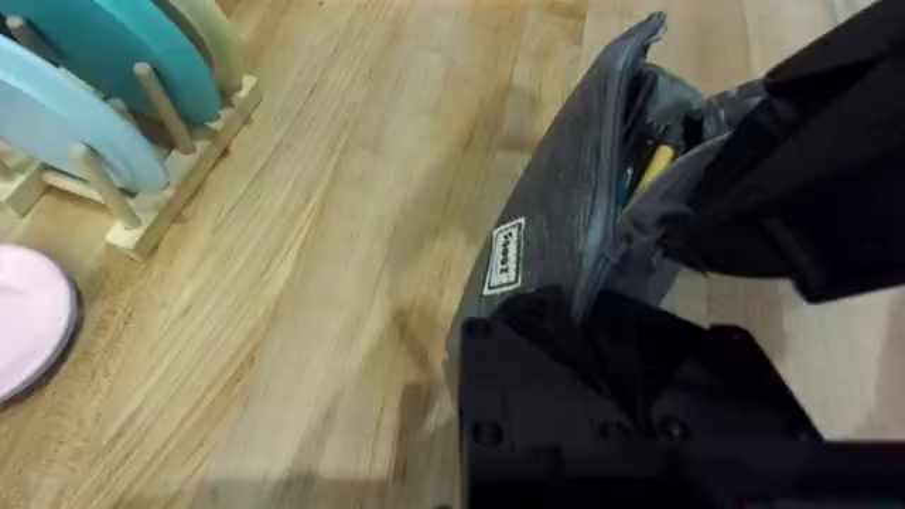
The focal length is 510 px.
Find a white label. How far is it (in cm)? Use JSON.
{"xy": [504, 267], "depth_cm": 21.8}
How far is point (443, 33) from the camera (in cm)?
37.4
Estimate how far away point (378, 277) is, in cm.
27.3
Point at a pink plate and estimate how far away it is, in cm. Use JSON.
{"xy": [38, 304], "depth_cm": 23.0}
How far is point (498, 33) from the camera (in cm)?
38.2
